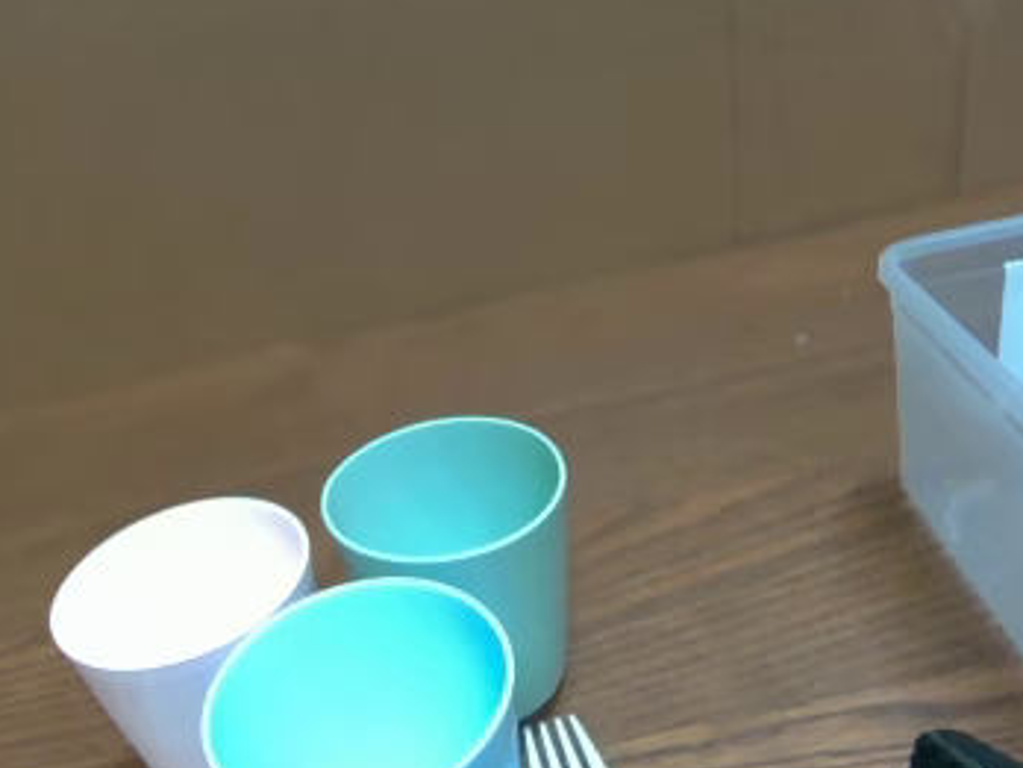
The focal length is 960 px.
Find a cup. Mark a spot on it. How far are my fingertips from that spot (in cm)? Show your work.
Where the fingertips would meet: pixel (431, 762), depth ≈ 9.5 cm
Cup: pixel (180, 584), depth ≈ 30.3 cm
Forward = object depth - fingertip depth = 30.3 - 9.5 = 20.8 cm
Right of the fingertips ≈ -8.2 cm
Down from the fingertips ≈ 1.7 cm
Straight-line distance = √(forward² + right² + down²) = √(20.8² + (-8.2)² + 1.7²) = 22.4 cm
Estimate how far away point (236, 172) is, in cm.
55.9
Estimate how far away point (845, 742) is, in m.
0.28
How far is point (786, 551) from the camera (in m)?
0.36
